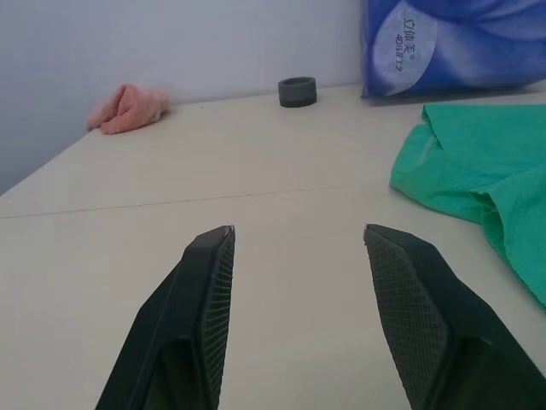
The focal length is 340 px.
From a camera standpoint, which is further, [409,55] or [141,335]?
[409,55]

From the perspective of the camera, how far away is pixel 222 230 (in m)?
0.092

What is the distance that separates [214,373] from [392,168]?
11.22 inches

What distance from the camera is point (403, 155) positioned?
12.83 inches

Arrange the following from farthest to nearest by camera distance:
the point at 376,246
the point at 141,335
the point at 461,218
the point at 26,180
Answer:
1. the point at 26,180
2. the point at 461,218
3. the point at 376,246
4. the point at 141,335

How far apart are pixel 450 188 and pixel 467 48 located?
31.3 cm

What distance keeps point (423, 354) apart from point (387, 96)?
48.7 cm

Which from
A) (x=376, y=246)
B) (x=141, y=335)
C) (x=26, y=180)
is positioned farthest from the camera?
(x=26, y=180)

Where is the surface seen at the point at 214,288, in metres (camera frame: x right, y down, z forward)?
(-0.012, 0.017, 0.071)

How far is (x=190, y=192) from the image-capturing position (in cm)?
33.1

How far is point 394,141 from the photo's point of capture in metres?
0.377

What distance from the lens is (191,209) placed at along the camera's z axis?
11.84 inches

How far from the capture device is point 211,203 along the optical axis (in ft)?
1.003

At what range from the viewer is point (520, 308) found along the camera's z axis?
0.166 m

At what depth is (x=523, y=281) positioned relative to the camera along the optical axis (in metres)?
0.178

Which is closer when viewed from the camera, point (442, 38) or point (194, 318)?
point (194, 318)

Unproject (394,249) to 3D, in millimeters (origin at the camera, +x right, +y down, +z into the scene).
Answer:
(29, 10, 80)

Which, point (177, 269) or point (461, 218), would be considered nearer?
point (177, 269)

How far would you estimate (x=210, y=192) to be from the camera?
325 millimetres

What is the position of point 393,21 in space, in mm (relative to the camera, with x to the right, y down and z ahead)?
(166, -259, 463)

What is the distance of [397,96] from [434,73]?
0.058 metres

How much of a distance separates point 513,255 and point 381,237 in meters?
0.152

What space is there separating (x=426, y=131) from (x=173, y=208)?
27.9 cm
